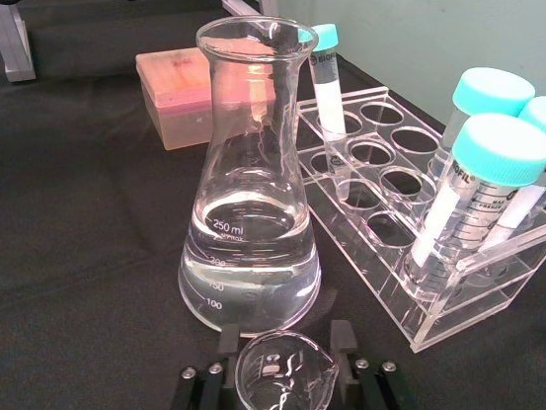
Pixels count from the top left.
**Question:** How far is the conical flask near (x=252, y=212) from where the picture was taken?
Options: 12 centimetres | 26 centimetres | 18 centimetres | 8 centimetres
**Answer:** 18 centimetres

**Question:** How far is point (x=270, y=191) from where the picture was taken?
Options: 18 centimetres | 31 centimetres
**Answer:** 18 centimetres

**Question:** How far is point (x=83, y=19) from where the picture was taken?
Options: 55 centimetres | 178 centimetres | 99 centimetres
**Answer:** 55 centimetres

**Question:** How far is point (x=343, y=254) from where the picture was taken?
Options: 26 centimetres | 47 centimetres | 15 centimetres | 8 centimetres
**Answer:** 26 centimetres

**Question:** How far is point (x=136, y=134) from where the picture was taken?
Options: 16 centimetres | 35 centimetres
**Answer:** 35 centimetres

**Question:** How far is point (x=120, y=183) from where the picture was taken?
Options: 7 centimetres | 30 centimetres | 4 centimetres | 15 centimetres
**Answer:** 30 centimetres

